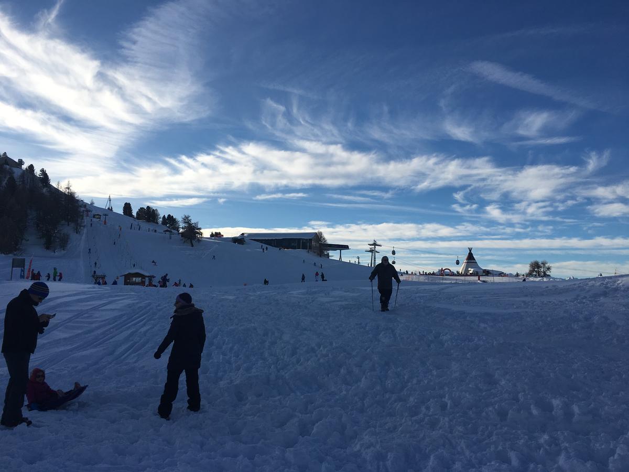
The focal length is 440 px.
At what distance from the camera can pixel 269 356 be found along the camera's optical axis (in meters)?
9.60

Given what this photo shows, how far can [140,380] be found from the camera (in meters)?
8.23

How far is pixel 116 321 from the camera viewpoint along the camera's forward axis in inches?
547

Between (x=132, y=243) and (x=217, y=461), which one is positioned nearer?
(x=217, y=461)

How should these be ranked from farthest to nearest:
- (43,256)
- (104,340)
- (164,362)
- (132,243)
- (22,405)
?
1. (132,243)
2. (43,256)
3. (104,340)
4. (164,362)
5. (22,405)

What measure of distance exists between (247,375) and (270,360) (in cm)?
97

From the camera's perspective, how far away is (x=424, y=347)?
9664 millimetres

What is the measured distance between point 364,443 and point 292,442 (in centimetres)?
93

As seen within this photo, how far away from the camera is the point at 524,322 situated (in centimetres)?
1174

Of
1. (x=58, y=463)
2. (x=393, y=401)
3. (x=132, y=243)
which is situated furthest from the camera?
(x=132, y=243)

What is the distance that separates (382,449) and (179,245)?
256 ft

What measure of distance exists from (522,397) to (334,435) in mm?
3125

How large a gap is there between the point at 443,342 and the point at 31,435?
7.89 metres

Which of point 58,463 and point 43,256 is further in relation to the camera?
point 43,256

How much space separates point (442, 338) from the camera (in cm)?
1031

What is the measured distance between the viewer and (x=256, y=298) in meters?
19.0

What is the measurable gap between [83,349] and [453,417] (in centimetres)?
891

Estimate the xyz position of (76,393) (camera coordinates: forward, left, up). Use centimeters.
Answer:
(668, 359, -237)

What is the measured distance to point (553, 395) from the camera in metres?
6.96

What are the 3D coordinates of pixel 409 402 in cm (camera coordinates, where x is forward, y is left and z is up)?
(700, -151, -264)

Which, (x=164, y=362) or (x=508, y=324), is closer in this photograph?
(x=164, y=362)

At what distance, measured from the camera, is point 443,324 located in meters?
12.1

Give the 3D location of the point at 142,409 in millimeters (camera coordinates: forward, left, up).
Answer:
(6711, 2613, -2637)
